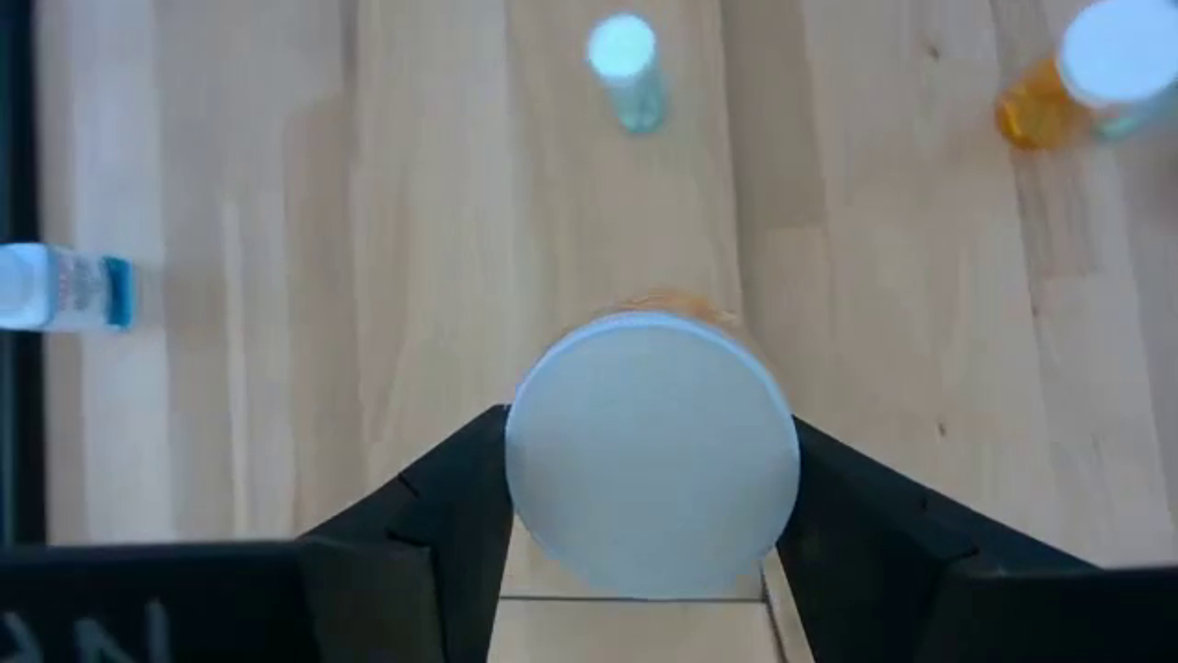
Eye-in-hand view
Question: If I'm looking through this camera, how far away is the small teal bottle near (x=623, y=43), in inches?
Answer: The small teal bottle near (x=623, y=43) sits about 9.4 in away.

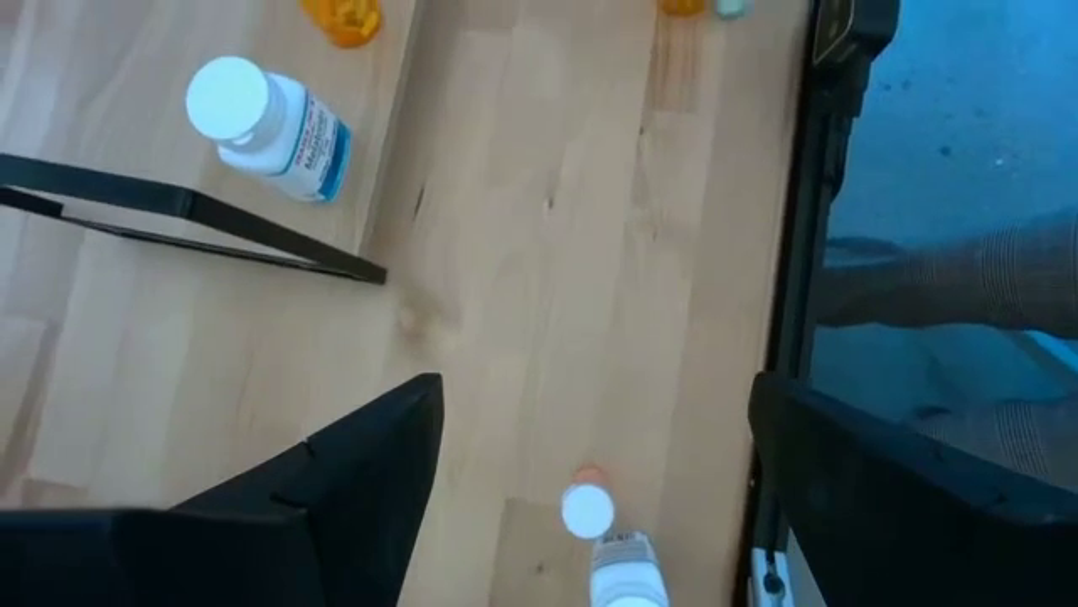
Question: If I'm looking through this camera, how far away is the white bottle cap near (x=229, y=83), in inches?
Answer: The white bottle cap near (x=229, y=83) sits about 9.6 in away.

